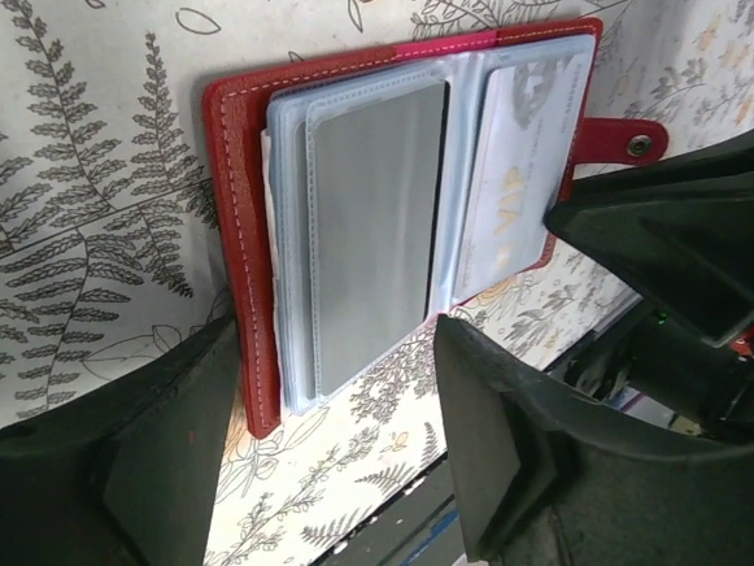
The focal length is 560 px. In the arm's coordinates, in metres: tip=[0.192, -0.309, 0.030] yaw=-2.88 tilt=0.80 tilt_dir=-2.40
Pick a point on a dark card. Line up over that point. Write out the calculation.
Dark card: at (378, 229)
Where the gripper would land: (316, 315)
Offset right in the image ≈ 0.024 m
Offset up in the image ≈ 0.019 m
Image right, in the arm's axes = (cos(yaw), sin(yaw)) = (cos(-2.88), sin(-2.88)) = (-0.966, -0.259)
Image up, in the arm's axes = (-sin(yaw), cos(yaw)) = (0.259, -0.966)
Move = offset right × image right + offset up × image up = 0.024 × (-0.966, -0.259) + 0.019 × (0.259, -0.966) = (-0.018, -0.025) m
Goal = tip + move = (0.192, -0.309) + (-0.018, -0.025) = (0.174, -0.334) m
Length of the move = √((-0.018)² + (-0.025)²) = 0.031 m
Lined up before moving (within 0.02 m)? 0.031 ≥ 0.02, so no
